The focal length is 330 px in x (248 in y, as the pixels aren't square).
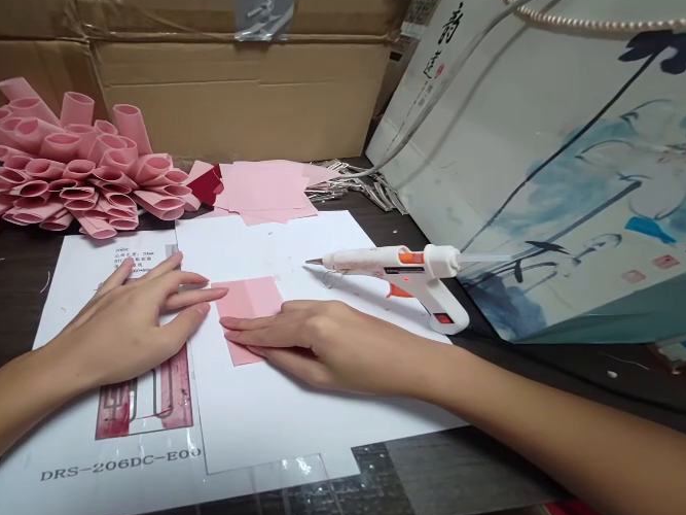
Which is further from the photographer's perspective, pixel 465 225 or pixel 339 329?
pixel 465 225

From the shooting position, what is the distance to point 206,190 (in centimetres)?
37.2

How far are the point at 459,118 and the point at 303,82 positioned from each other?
185mm

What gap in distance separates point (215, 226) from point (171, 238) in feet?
0.17

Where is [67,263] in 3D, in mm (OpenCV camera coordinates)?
(-257, 7, 254)

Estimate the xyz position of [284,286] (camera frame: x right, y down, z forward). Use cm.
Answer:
(-5.5, 3.6, 30.7)

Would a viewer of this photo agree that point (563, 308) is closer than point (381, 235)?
Yes

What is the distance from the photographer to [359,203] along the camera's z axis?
1.477 feet

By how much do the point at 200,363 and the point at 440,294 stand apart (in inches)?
7.83

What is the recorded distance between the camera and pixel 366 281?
13.50 inches

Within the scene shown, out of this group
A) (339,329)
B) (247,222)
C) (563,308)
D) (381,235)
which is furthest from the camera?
(381,235)

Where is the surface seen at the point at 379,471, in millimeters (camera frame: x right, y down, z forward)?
(21, 175, 212)

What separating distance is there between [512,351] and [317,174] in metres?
0.31

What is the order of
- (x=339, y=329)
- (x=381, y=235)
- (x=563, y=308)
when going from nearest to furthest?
(x=339, y=329)
(x=563, y=308)
(x=381, y=235)

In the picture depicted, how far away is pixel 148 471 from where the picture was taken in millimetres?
165

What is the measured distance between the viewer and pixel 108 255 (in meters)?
0.28

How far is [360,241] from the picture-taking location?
0.39 m

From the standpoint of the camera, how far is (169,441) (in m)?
0.18

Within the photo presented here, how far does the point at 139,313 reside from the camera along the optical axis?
18.9cm

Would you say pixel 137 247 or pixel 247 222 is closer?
pixel 137 247

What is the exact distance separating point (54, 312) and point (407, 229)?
1.255 feet

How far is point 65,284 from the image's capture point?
0.24m

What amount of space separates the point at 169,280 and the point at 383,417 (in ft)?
0.65
